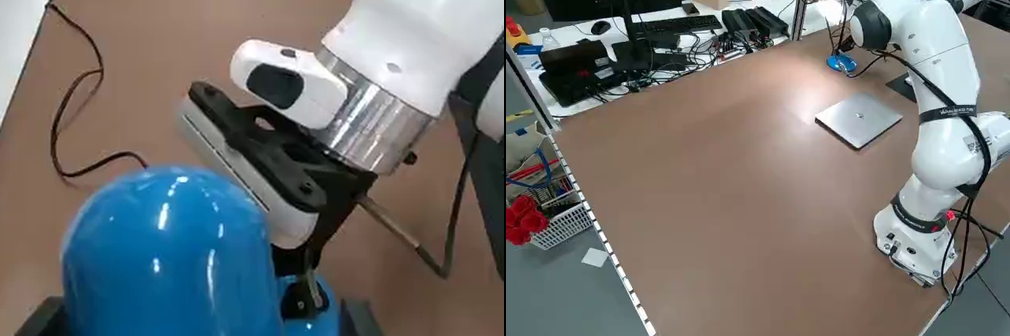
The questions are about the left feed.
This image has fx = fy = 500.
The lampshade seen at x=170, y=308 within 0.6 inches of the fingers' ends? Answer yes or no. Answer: no
